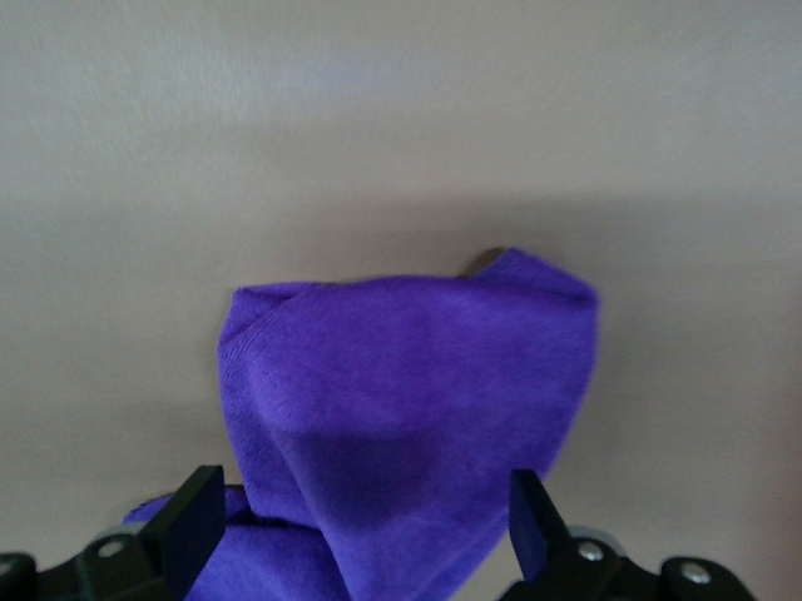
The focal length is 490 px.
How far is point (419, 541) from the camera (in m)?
0.178
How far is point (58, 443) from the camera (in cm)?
20.0
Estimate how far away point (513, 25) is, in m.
0.164
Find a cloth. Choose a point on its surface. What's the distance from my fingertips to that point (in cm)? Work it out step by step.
Where the fingertips would meet: at (372, 478), depth ~ 16.4 cm
Cloth: at (385, 400), depth ~ 17.2 cm
Forward = object depth - fingertip depth = 17.2 - 16.4 = 0.8 cm
Right of the fingertips ~ 0.4 cm
Down from the fingertips ~ -2.5 cm
Total distance = sqrt(forward**2 + right**2 + down**2) = sqrt(0.8**2 + 0.4**2 + (-2.5)**2) = 2.7 cm
